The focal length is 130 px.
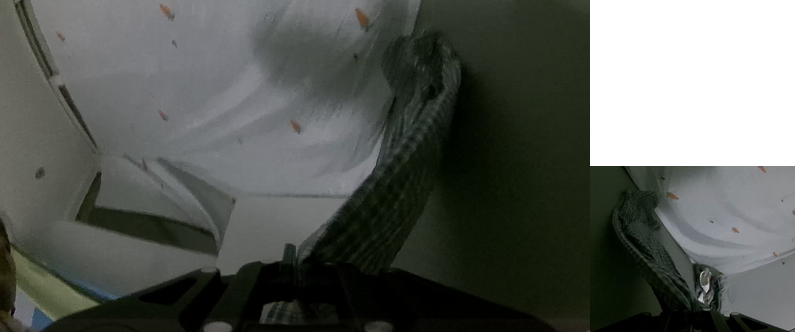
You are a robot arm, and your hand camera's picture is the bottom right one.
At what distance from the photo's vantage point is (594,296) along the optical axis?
0.782 feet

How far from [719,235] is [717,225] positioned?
2.91 inches

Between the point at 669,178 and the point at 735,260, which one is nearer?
the point at 669,178

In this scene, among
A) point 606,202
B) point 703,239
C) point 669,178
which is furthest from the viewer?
point 703,239

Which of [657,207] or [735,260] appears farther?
[735,260]

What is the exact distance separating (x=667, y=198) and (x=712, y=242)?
431 millimetres

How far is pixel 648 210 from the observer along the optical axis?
58.7cm

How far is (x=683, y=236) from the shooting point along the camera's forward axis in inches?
34.26

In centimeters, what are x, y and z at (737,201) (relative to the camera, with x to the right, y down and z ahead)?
(26.5, -29.8, 72.3)

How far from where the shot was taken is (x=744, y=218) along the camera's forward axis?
80.0cm

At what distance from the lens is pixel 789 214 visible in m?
0.762

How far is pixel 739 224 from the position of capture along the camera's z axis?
0.826 metres

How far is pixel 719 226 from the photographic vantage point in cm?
83.4

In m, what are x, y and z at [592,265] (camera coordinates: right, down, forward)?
(-0.260, 0.032, 0.266)

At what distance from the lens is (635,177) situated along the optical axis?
60.0 centimetres

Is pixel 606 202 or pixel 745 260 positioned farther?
pixel 745 260

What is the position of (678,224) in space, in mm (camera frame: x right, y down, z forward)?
(-89, -154, 808)

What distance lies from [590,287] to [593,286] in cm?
1.2

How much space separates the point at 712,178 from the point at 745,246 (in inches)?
21.97

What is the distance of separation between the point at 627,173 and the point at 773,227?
101.8 cm

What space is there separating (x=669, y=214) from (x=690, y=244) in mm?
261

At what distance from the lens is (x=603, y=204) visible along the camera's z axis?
1.210 ft

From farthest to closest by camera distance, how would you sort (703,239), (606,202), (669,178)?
(703,239), (669,178), (606,202)
